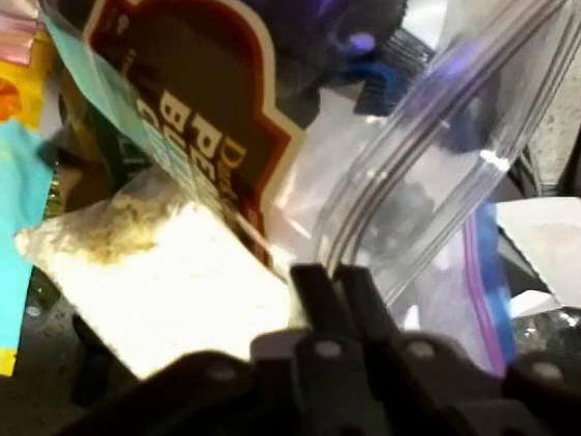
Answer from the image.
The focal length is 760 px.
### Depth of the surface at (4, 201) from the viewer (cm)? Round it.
57 centimetres.

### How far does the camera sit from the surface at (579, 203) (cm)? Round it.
45 centimetres.

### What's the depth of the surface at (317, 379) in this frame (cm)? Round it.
12 centimetres.

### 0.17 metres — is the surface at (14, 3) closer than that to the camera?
No.

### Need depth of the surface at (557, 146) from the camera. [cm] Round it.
77 centimetres.

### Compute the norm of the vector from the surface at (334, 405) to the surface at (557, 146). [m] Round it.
0.72 metres.

